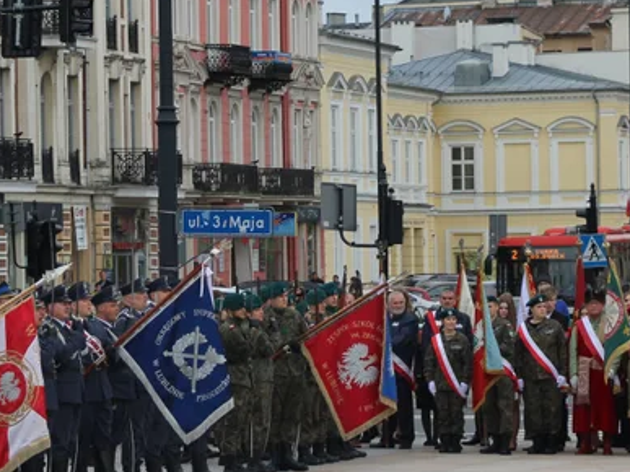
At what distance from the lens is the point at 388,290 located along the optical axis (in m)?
31.2

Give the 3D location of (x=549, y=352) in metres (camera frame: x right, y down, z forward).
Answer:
(2.48, 1.23, 32.89)

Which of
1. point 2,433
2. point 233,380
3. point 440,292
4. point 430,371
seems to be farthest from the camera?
point 440,292

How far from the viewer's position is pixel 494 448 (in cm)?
3330

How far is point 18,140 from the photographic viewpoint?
72.1m

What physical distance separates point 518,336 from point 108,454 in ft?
27.5

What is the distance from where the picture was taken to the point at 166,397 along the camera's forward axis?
87.6 feet

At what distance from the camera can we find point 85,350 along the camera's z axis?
25.2 meters

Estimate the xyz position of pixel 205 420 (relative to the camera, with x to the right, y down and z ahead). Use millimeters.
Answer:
(-959, 1627, 27099)

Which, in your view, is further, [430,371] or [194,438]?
[430,371]

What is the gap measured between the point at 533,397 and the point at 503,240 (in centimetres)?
3775

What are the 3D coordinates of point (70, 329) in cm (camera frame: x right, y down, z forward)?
(-200, 77, 2516)

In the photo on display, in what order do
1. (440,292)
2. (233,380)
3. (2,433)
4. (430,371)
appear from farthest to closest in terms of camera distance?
(440,292) > (430,371) > (233,380) > (2,433)

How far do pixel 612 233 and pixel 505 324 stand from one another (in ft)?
139

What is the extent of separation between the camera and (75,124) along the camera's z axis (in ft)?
252

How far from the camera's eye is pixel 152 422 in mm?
27069

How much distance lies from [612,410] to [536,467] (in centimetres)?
269

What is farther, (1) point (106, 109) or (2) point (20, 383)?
(1) point (106, 109)

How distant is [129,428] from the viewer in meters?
26.4

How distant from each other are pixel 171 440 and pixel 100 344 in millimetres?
1918

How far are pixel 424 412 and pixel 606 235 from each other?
129 ft

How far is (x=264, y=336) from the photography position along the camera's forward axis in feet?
96.0

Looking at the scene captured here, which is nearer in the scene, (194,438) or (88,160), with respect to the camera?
(194,438)
